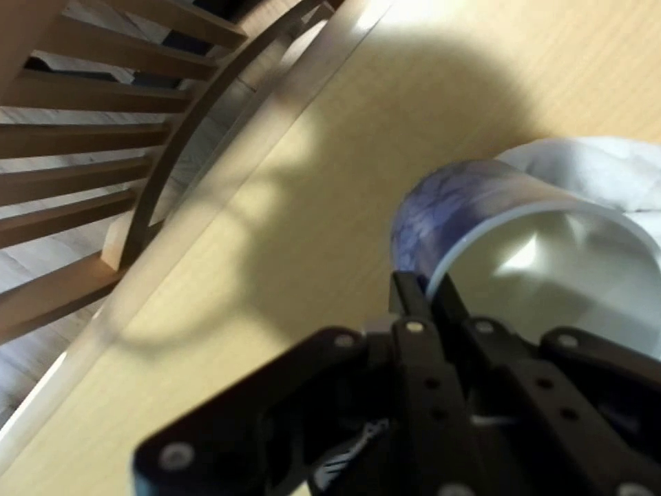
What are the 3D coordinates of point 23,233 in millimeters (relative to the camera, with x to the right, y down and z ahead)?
(-266, -12, 436)

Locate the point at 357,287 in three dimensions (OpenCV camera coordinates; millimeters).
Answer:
(20, 30, 381)

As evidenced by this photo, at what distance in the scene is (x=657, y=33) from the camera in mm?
311

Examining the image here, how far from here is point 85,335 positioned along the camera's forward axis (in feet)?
1.353

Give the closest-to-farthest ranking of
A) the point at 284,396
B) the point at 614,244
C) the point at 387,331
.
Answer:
the point at 284,396 → the point at 387,331 → the point at 614,244

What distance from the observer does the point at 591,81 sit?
0.322 meters

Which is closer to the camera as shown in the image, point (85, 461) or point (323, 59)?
point (323, 59)

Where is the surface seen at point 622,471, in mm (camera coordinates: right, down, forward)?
(42, 32, 73)

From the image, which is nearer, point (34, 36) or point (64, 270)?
point (34, 36)

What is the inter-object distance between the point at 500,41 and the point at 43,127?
33.8 centimetres

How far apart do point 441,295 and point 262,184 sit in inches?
9.09

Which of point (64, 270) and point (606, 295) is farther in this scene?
point (64, 270)

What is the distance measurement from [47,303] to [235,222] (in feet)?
0.946

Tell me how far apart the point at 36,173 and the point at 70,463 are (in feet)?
0.856

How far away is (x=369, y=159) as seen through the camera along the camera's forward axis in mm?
348

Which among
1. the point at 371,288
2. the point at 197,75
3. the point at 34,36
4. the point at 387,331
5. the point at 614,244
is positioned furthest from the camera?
the point at 197,75

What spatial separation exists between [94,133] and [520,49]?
353 mm

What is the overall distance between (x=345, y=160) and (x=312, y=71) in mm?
63

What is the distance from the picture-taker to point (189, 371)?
0.415 meters

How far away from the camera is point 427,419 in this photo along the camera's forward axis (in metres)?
0.087

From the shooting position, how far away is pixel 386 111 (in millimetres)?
336

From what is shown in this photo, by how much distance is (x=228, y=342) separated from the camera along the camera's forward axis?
1.324 feet

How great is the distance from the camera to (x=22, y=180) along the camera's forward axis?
15.86 inches
